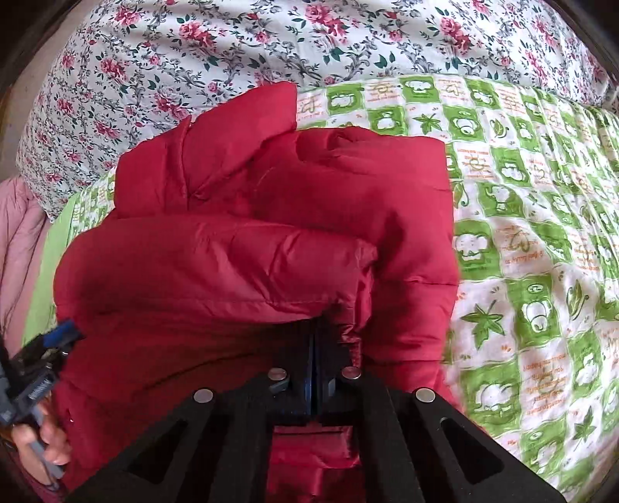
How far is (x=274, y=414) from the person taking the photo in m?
0.062

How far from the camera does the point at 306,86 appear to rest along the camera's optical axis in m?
0.227

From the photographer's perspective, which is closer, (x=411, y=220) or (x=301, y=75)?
(x=411, y=220)

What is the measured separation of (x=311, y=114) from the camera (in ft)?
0.713

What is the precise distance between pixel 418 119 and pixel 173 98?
0.301 m

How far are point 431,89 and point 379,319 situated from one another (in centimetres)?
23.8

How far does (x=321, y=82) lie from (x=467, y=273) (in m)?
0.253

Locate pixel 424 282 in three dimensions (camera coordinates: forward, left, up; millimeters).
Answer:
(99, -50, -8)

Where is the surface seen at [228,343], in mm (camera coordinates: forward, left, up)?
(119, 47, -43)

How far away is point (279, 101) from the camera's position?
18.5 centimetres

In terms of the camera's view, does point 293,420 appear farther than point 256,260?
No

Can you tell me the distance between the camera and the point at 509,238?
11.9cm

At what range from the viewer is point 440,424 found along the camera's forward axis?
5.0cm

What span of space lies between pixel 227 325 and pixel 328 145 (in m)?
0.145

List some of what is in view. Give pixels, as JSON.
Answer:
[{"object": "blanket", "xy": [542, 232]}, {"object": "pink cover", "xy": [16, 248]}, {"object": "floral quilt", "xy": [232, 43]}]

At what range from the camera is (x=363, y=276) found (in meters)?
0.103

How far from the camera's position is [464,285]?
120 mm
